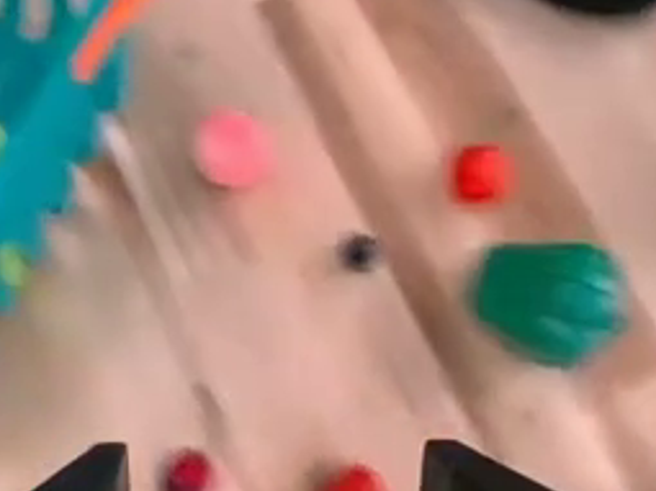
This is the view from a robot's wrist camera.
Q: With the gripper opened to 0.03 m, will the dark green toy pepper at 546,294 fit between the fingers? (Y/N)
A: N.
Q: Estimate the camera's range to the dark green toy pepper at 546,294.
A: About 31.3 cm.
